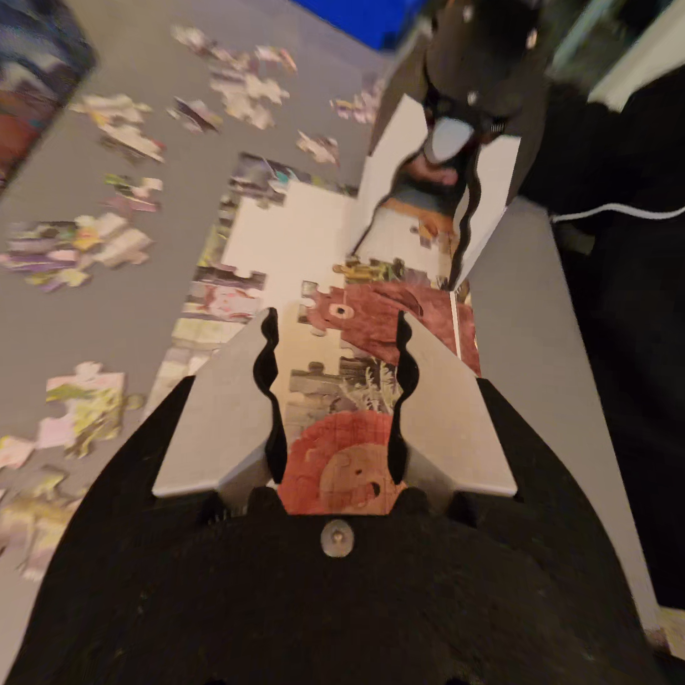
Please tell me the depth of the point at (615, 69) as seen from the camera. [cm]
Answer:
208.7 centimeters
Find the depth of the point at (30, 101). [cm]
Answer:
19.0 centimeters
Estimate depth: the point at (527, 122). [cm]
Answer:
18.4 centimeters
